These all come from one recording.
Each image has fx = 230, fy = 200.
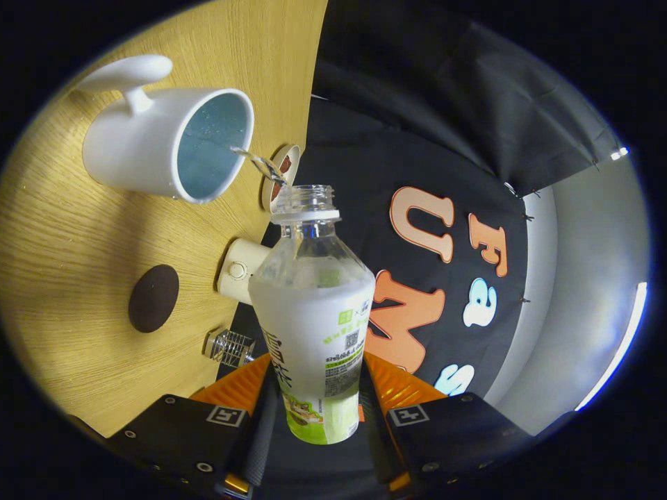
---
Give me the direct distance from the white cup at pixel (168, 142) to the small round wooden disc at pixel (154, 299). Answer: 217 mm
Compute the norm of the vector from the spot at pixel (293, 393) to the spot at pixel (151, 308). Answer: 186 mm
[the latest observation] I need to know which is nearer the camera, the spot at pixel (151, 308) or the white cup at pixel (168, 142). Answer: the white cup at pixel (168, 142)
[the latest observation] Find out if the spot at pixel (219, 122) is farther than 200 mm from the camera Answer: nope
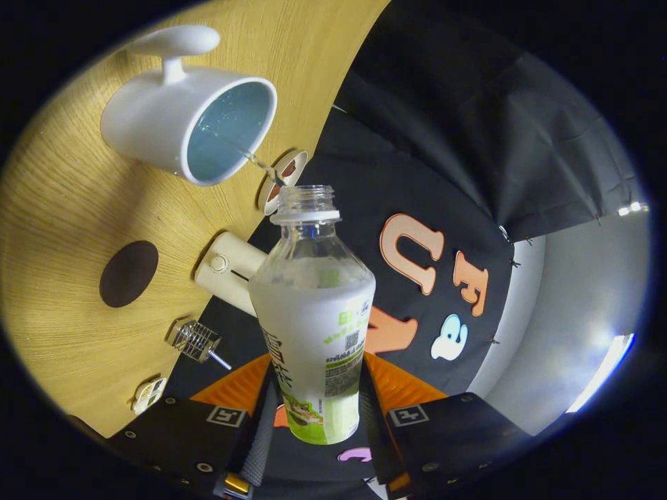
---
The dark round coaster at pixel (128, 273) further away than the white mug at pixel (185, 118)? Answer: yep
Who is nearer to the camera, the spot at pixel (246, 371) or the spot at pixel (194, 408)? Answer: the spot at pixel (194, 408)
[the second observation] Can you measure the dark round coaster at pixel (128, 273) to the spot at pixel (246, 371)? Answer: 172 mm
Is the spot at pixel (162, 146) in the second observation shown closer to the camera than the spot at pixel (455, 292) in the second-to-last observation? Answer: yep
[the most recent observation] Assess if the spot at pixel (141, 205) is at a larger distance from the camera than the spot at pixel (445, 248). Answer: nope
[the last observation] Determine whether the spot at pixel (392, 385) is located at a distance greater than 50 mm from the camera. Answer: yep
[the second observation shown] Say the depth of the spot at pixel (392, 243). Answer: 798 mm
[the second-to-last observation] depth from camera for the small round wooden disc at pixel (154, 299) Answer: 180 mm
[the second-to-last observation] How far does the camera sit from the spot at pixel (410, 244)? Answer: 747 mm
